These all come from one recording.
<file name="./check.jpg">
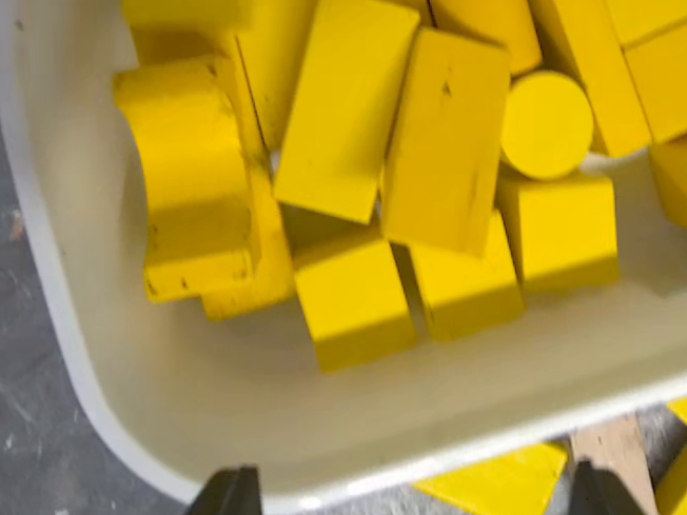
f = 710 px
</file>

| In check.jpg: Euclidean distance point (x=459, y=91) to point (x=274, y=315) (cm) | 9.4 |
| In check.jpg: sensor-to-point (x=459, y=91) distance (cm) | 19.3 |
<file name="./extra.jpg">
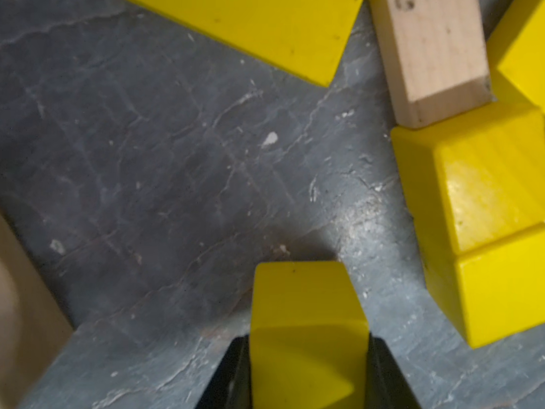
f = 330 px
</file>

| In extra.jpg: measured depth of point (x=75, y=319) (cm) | 11.6 |
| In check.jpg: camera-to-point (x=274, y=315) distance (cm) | 24.0 |
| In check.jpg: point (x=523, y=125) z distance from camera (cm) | 20.5 |
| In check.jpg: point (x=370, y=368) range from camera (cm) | 22.1 |
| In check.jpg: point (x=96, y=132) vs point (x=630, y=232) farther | point (x=630, y=232) |
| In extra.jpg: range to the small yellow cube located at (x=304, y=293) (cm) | 9.6 |
